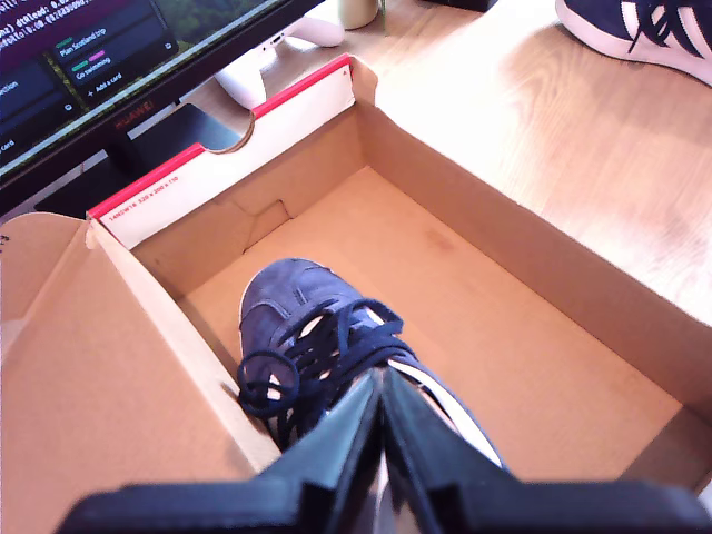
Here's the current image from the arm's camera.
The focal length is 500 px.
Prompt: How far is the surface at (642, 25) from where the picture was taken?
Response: 45.8 centimeters or so.

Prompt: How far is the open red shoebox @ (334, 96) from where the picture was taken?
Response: 36.9 centimeters or so.

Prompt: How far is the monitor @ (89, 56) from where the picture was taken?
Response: 31.8 centimeters or so.

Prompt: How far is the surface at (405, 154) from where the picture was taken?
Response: 38.2 centimeters or so.

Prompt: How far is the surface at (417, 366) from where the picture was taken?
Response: 24.8 centimeters or so.

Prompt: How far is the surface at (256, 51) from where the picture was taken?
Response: 52.8 centimeters or so.

